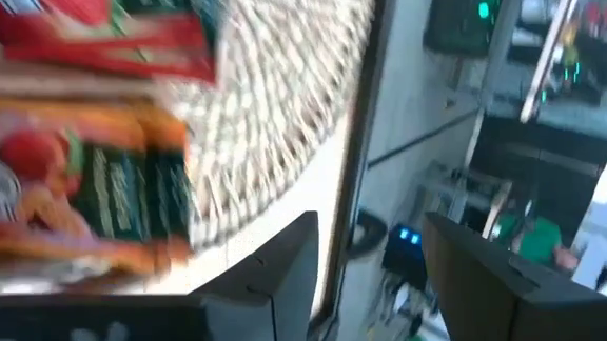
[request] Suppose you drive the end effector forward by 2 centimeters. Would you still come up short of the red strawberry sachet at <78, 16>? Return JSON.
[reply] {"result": true}
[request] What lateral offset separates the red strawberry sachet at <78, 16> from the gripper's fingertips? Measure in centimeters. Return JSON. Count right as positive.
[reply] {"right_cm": -9.9}
